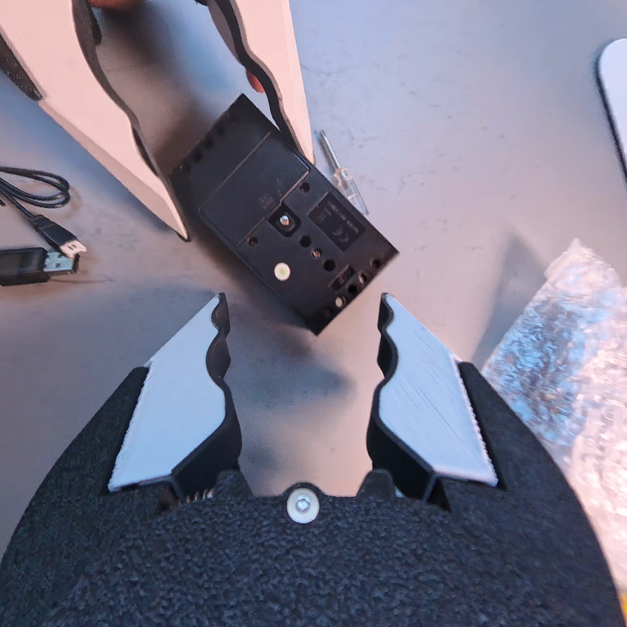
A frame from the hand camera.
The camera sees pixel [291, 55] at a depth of 11.6 centimetres.
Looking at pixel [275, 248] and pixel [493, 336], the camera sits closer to pixel [275, 248].
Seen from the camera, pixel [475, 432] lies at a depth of 6.9 centimetres.
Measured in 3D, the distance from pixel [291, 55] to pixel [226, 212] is 6.6 centimetres.
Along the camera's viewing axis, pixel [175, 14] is 17.3 centimetres out.
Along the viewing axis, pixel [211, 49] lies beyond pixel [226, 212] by 3.8 centimetres.
